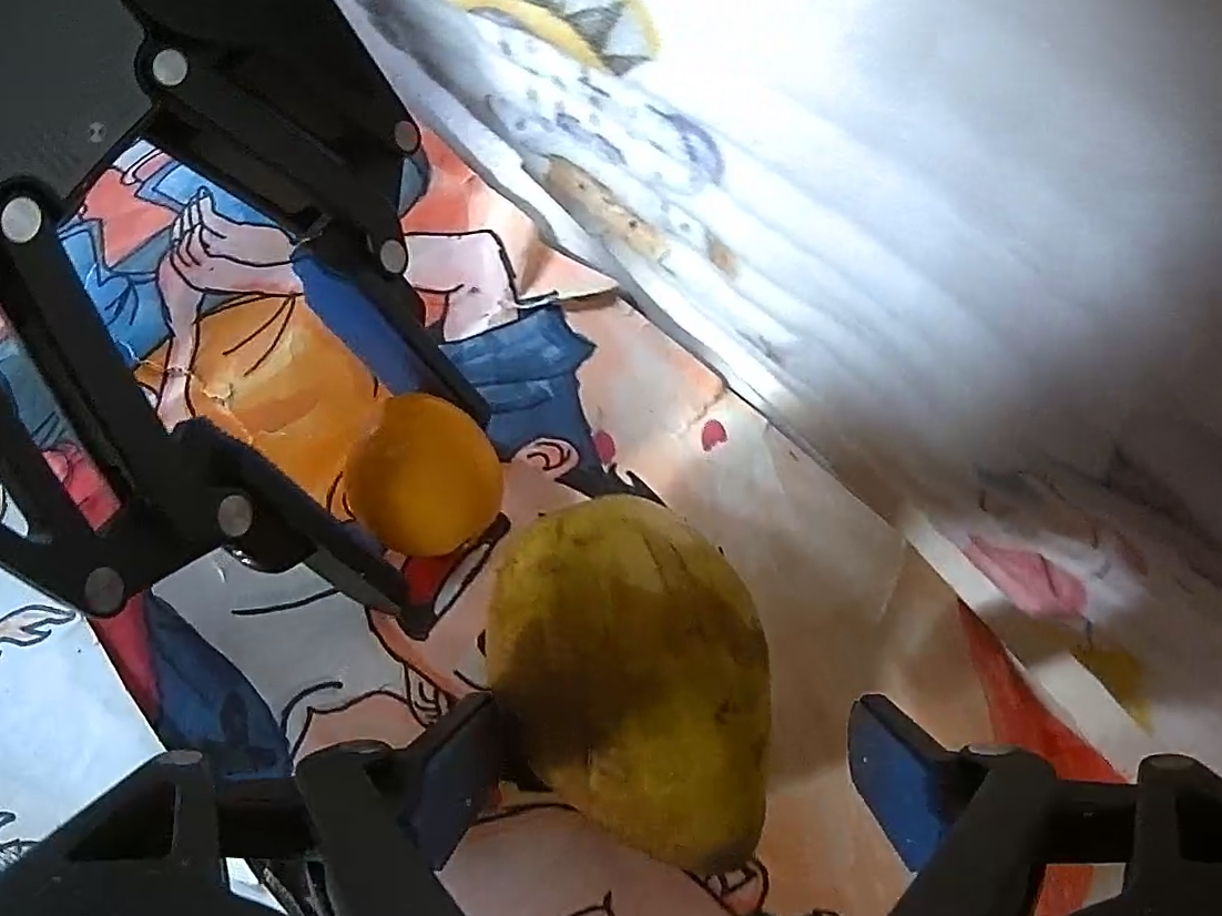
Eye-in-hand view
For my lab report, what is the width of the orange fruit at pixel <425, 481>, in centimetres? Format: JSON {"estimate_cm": 3.2}
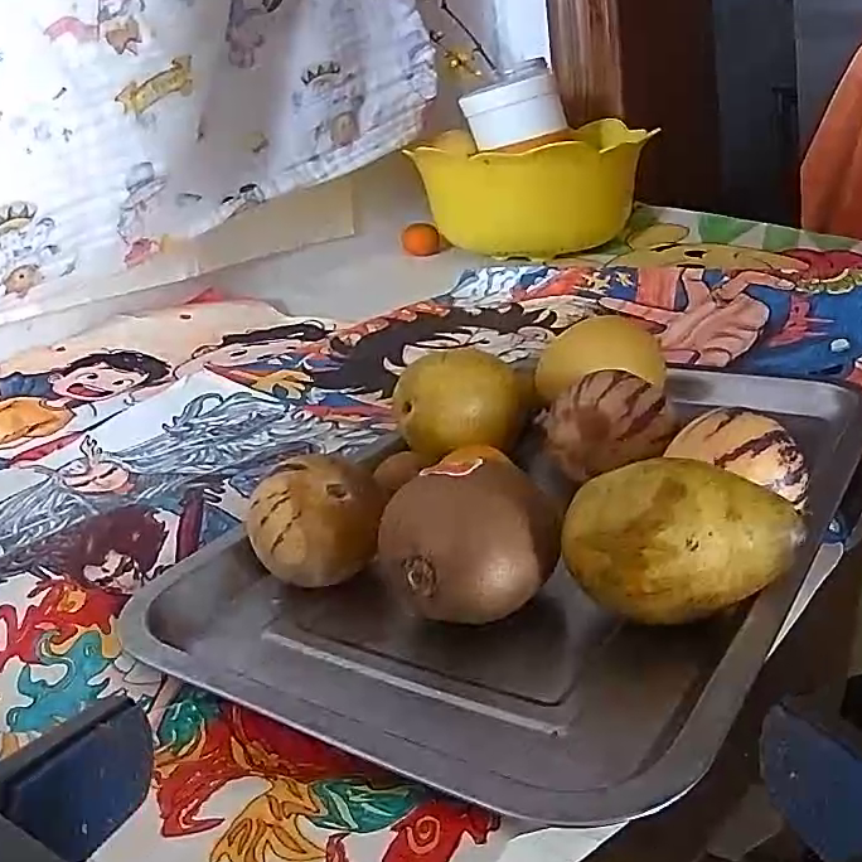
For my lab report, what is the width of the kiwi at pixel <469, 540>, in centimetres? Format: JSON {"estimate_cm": 5.7}
